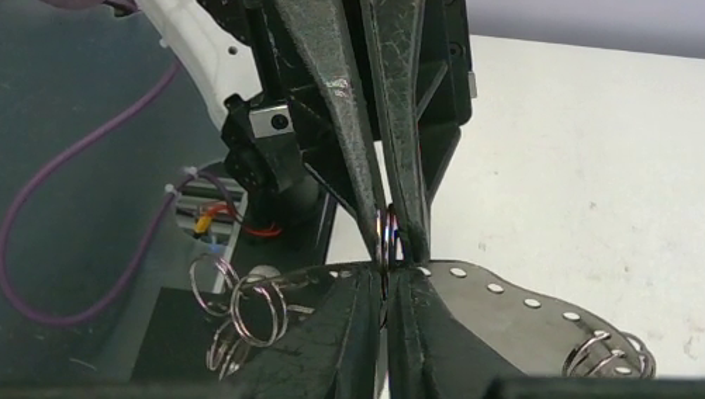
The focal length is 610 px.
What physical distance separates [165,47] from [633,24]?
539 millimetres

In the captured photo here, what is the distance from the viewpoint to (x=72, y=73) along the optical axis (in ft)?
2.265

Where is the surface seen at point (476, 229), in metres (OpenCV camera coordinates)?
(0.116, 0.028, 0.563)

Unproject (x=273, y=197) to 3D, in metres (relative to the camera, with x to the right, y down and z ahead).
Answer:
(-0.066, -0.002, 0.526)

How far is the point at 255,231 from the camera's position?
55.5 cm

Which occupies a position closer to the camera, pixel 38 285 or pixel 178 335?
pixel 178 335

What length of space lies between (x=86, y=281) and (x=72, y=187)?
0.107 meters

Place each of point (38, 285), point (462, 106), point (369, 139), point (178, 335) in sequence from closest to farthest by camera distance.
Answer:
point (369, 139) < point (462, 106) < point (178, 335) < point (38, 285)

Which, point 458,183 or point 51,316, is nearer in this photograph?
point 51,316

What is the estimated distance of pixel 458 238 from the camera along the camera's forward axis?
1.831ft

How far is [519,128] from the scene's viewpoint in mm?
632

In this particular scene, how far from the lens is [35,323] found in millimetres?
524

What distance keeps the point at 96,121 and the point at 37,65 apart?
11.9 centimetres

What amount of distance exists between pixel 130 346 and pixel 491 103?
42.4cm

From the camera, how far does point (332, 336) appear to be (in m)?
0.098

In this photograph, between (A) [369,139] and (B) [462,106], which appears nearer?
(A) [369,139]

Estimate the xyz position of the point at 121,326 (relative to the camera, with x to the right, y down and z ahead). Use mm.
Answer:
(-191, 106, 520)

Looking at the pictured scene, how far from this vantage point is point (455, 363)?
85mm

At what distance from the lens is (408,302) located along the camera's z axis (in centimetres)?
11.6

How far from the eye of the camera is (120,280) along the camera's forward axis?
544 millimetres

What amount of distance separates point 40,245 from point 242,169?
0.224 metres

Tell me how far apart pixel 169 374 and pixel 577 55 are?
54.5 cm

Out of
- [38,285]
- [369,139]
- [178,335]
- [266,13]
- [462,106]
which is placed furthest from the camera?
[38,285]
